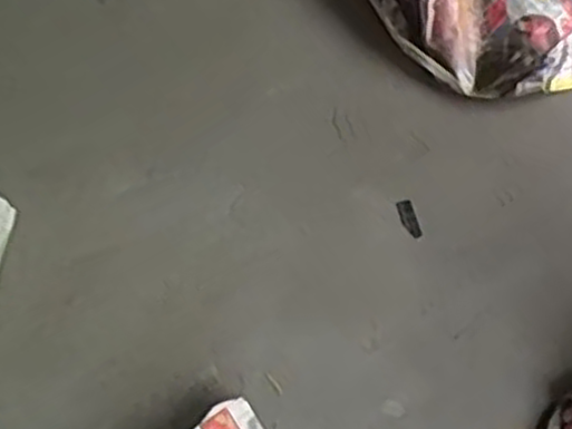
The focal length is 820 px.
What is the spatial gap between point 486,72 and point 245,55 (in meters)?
0.366

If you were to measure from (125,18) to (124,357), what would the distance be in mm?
915

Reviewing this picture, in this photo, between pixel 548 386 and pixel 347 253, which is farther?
pixel 347 253

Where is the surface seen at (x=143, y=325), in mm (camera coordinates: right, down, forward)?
(-174, 138, 1066)

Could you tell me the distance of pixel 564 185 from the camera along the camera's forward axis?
1.077m

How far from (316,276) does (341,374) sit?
13.2cm

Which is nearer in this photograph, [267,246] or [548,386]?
[548,386]

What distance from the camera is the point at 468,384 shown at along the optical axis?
0.987m

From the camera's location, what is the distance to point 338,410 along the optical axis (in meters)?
0.987

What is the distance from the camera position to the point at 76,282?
43.08 inches

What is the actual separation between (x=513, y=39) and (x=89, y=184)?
0.628m

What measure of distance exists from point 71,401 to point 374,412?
0.367m

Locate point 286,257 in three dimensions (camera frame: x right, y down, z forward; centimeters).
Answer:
(0.4, 5.5, 108.2)

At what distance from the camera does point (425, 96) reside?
1154 mm

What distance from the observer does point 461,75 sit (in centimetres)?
114.8

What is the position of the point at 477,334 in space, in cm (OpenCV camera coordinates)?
(24.2, 14.9, 101.1)

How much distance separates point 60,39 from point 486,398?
115.0 centimetres

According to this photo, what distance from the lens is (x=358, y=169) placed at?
3.714 ft

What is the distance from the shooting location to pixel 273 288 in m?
1.062

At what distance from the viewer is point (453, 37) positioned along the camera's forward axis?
3.835 ft
